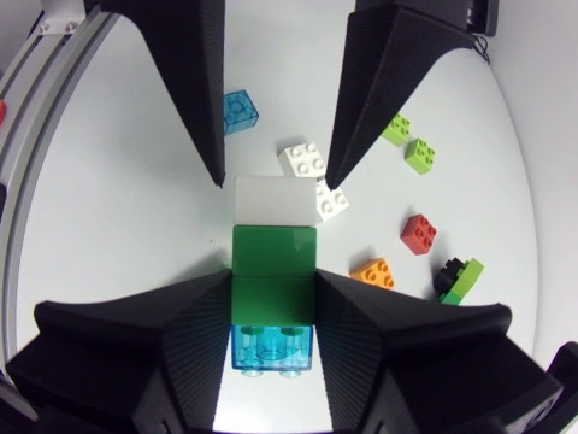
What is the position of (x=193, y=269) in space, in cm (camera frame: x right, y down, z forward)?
(-7.3, 4.1, 19.9)

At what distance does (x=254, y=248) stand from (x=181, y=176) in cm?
14.0

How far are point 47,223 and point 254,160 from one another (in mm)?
191

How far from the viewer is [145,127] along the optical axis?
8.08 inches

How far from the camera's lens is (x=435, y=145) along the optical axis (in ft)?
1.12

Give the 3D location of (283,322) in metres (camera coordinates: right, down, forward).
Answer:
(-0.002, 0.039, 0.097)

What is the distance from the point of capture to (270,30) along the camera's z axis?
0.28 meters

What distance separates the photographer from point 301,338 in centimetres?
9.8

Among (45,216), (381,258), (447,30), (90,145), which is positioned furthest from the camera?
(381,258)

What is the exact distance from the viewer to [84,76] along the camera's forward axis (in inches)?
7.41

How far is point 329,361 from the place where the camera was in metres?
0.07

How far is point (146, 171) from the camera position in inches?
7.84

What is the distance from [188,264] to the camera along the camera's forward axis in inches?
7.80

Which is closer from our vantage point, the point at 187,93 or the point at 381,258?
the point at 187,93

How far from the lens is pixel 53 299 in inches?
5.86

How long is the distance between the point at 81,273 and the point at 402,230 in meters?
0.31

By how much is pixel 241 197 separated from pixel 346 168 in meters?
0.04

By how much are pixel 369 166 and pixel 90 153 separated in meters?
0.27

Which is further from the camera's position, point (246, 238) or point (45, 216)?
point (45, 216)

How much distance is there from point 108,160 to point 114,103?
0.06 m

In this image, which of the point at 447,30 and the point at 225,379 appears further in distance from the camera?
the point at 225,379

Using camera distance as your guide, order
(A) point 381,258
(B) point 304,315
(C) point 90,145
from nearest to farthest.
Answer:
1. (B) point 304,315
2. (C) point 90,145
3. (A) point 381,258

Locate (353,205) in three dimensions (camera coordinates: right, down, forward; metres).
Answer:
(0.063, -0.011, 0.264)
